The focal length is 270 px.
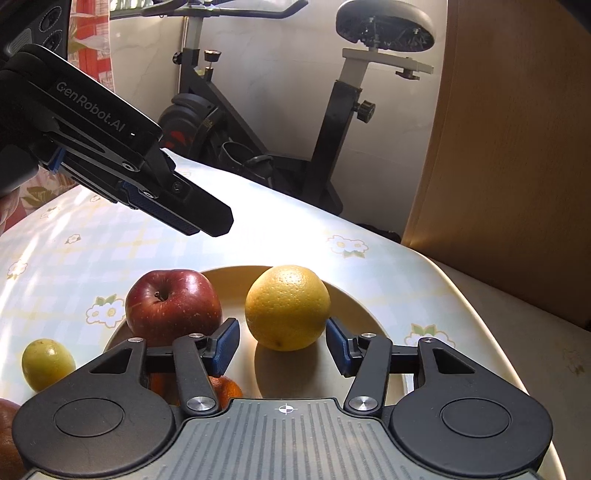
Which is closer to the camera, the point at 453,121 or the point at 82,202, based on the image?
the point at 453,121

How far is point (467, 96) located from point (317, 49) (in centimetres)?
78.7

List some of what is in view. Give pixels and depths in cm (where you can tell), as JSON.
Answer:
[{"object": "round cream plate", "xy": [355, 307], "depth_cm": 18.8}, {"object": "brown-orange fruit", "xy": [7, 436]}, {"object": "dark red shiny apple", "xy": [173, 305], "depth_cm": 14.3}, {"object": "small yellow-green round fruit", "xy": [47, 364]}, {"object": "small orange fruit", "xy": [225, 391]}]

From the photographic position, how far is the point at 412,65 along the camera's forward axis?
1.364ft

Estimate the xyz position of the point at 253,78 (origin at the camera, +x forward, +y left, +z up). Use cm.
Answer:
(93.9, 12.1, 72.9)

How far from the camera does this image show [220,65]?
96.9 cm

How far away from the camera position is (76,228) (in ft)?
1.007

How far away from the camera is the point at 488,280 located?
26.7 centimetres

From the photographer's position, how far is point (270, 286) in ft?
0.544

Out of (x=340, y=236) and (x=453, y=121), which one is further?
(x=340, y=236)

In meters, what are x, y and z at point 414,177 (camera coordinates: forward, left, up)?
(0.810, -0.433, 0.268)

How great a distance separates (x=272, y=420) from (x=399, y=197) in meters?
0.952

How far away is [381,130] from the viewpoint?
2.603 feet

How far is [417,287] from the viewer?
0.792ft

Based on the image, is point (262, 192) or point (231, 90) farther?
point (231, 90)

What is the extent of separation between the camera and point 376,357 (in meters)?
0.080

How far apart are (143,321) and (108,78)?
854 mm

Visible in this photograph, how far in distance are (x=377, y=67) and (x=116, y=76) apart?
1020mm
